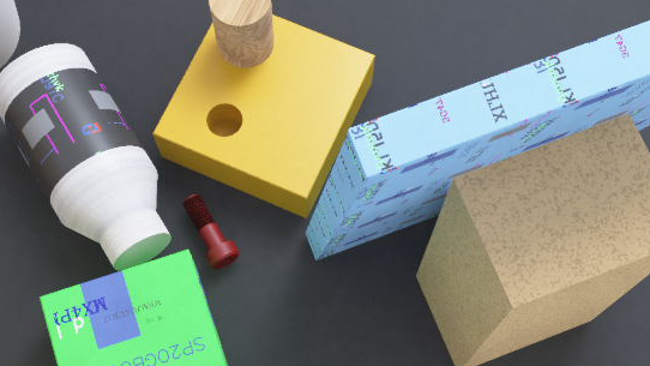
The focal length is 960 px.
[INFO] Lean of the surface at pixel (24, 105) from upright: 61 degrees
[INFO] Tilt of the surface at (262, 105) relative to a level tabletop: 0 degrees
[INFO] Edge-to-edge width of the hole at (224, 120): 1.7 cm
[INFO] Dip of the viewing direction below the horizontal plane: 69 degrees
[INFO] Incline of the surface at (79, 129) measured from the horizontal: 9 degrees
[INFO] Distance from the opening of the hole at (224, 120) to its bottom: 1.8 cm
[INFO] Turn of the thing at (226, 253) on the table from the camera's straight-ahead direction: 31 degrees
